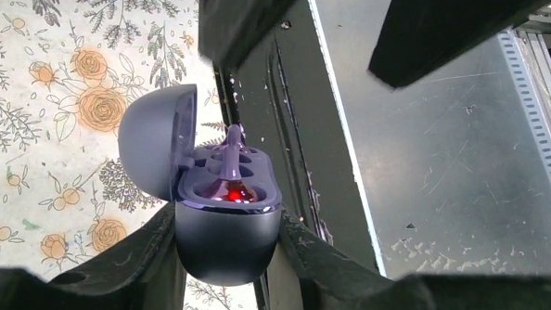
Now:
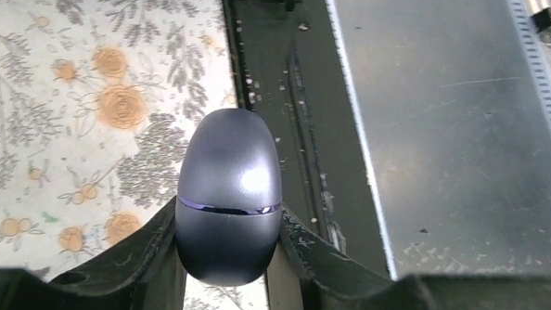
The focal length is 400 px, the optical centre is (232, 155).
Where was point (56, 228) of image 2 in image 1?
[37, 236]
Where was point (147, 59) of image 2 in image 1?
[127, 60]
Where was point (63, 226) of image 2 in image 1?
[44, 233]
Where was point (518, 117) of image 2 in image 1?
[497, 111]
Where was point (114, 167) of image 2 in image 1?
[97, 171]
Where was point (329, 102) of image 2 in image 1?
[313, 100]
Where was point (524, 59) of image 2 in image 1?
[502, 55]
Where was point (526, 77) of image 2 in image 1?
[504, 72]
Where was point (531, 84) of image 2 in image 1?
[509, 79]
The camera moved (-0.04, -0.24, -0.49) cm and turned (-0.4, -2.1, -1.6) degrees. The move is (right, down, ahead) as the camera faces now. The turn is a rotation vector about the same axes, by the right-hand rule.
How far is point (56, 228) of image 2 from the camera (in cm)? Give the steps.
Same point in image 1: (37, 236)
Lens distortion: small
With the camera's turn undone = (37, 236) rotated by (0.4, 2.1, 1.6) degrees = (53, 227)
Parallax in x = 53 - 56 = -3 px, too small to triangulate
Depth ≈ 30.2 cm
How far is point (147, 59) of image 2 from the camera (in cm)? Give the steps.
Same point in image 1: (127, 60)
Lens distortion: small
With the camera's turn undone = (127, 60) rotated by (0.4, 2.1, 1.6) degrees = (145, 55)
Parallax in y = 55 - 59 = -4 px, too small to triangulate
Depth ≈ 36.4 cm
